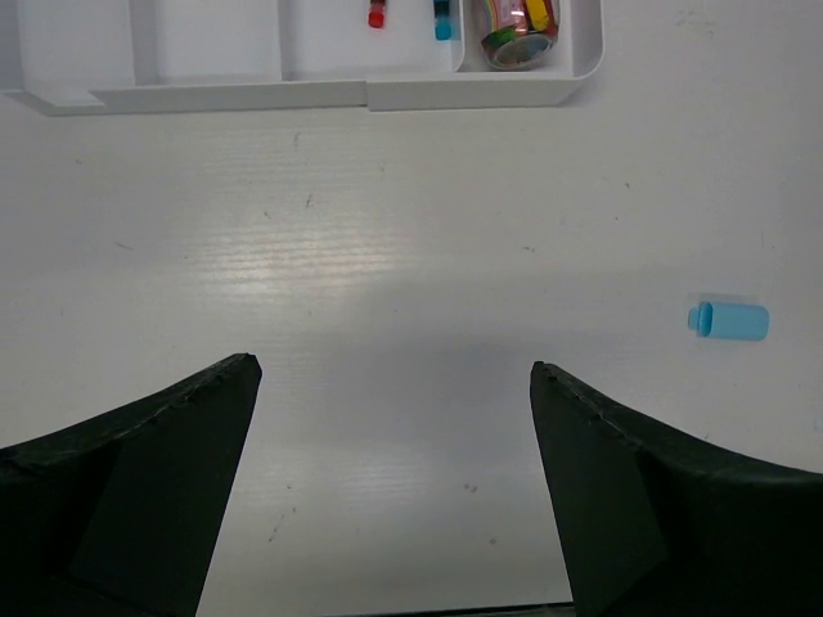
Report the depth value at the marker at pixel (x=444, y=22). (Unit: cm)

30.7 centimeters

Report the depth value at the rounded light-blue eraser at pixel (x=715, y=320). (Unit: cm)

32.0 centimeters

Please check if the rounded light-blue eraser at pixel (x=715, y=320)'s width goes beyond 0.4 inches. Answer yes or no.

yes

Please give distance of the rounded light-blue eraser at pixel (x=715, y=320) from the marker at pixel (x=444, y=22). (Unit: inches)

10.0 inches

